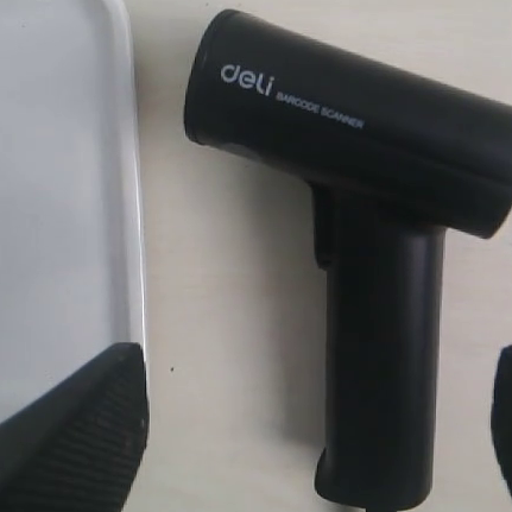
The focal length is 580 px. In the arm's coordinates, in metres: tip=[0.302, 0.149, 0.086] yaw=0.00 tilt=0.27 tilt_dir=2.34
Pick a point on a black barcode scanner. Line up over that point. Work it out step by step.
Black barcode scanner: pixel (406, 157)
Where the gripper would land: (360, 295)
Offset right in the image ~ 0.013 m
Offset up in the image ~ 0.046 m
Image right, in the arm's axes = (cos(yaw), sin(yaw)) = (cos(0.00), sin(0.00)) = (1.000, 0.000)
Image up, in the arm's axes = (-sin(yaw), cos(yaw)) = (0.000, 1.000)
Move = offset right * image right + offset up * image up = 0.013 * (1.000, 0.000) + 0.046 * (0.000, 1.000) = (0.013, 0.046) m
New position = tip + move = (0.302, 0.149) + (0.013, 0.046) = (0.315, 0.195) m
Length of the move = sqrt(0.013**2 + 0.046**2) = 0.048 m
Lined up already (within 0.02 m)? 0.048 >= 0.02, so no
